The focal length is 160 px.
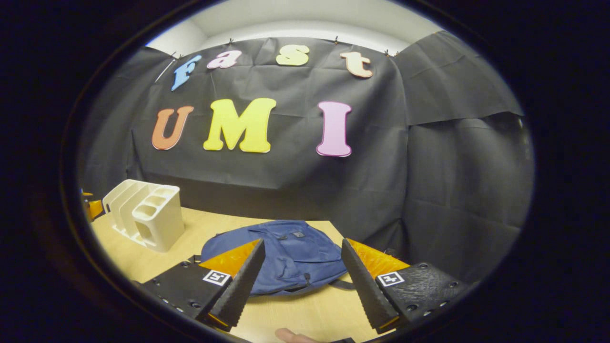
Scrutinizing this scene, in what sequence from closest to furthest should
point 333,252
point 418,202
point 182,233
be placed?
point 333,252 < point 182,233 < point 418,202

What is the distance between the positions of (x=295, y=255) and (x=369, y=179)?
544 millimetres

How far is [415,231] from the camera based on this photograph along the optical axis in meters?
0.59

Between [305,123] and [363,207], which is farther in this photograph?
[363,207]

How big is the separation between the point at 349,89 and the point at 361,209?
708 millimetres

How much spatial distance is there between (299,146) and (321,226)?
43.3 centimetres

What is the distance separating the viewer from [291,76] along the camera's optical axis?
0.64 metres

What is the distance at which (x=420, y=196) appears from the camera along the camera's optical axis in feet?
1.92

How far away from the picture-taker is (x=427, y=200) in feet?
1.78

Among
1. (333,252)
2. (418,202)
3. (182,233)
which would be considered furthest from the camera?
(418,202)

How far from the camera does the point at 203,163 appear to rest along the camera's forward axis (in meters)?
0.66

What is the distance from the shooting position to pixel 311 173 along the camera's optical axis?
693 mm

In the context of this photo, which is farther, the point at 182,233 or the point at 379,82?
the point at 379,82

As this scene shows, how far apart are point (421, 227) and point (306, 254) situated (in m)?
0.58

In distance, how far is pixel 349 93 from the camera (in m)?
0.64

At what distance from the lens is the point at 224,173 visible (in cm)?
67.1

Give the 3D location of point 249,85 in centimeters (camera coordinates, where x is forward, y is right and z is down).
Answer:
(62.6, -27.5, -59.7)

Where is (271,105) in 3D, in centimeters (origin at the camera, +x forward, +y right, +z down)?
(64.9, -14.7, -44.1)

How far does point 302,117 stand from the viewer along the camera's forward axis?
0.66 meters

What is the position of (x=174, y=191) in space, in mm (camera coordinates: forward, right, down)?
(420, -458, 21)

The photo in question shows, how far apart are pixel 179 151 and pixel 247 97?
484mm

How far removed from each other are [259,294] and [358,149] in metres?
0.72
